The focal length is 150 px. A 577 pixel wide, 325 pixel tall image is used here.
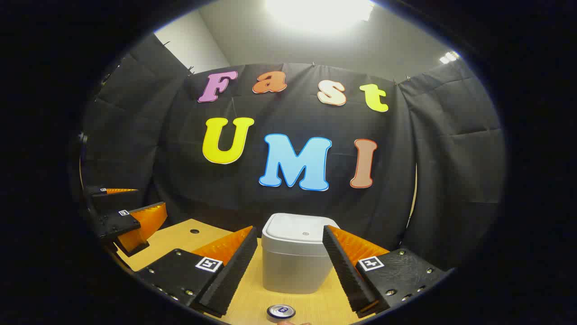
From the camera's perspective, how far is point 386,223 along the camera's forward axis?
24.95 inches

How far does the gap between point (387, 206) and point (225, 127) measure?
1.06 m

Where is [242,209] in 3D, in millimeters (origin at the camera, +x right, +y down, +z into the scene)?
(-248, 254, 697)

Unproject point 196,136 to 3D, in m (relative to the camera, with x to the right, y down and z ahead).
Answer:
(-0.566, -0.211, 0.715)

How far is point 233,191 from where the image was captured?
70.3 centimetres

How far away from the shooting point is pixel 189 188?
2.302 feet

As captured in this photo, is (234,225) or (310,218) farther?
(234,225)

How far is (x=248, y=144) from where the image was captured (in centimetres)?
71.7

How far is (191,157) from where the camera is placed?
2.324ft

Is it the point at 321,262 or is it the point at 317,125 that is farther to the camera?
the point at 317,125

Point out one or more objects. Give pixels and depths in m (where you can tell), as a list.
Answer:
- pop can [280, 311]
- bin [293, 266]: 0.251 m

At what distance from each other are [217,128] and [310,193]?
2.142 ft

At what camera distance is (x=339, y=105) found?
720 millimetres

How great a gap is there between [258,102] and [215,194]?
0.64 meters

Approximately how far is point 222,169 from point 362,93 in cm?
100.1

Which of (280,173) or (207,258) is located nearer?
(207,258)

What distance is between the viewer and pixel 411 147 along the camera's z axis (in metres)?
0.63

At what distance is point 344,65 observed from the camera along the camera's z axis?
2.494 feet
